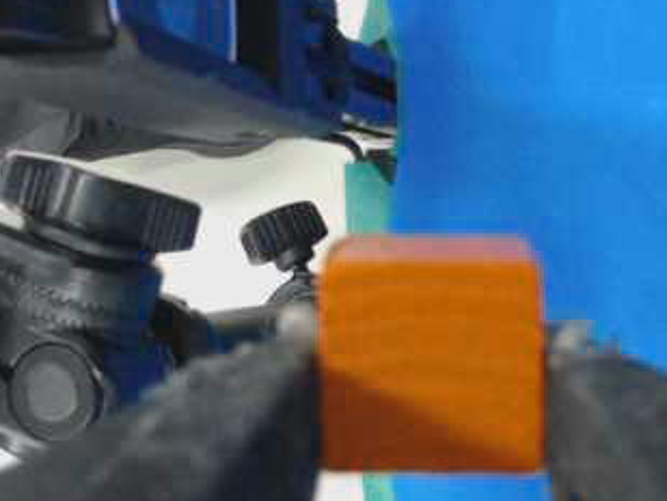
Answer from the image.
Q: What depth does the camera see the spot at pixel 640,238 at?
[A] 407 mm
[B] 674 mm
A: [A] 407 mm
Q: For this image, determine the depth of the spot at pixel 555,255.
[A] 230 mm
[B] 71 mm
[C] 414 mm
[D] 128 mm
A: [C] 414 mm
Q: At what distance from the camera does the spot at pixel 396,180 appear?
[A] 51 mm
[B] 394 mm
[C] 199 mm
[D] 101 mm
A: [B] 394 mm
